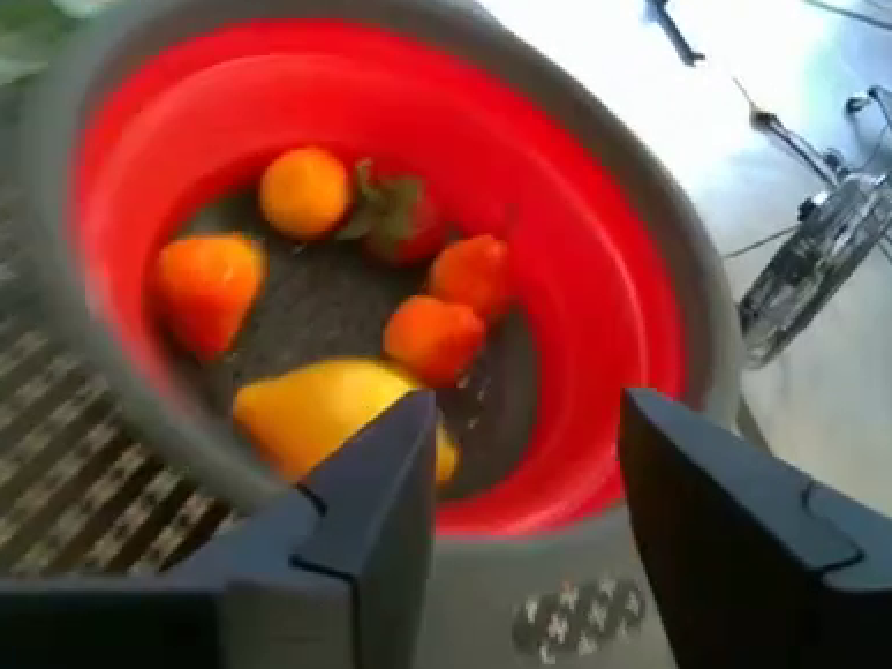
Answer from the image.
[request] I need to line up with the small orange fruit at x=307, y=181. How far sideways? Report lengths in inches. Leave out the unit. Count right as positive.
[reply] -2.6
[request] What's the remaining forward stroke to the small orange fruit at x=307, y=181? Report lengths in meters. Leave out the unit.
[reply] 0.157
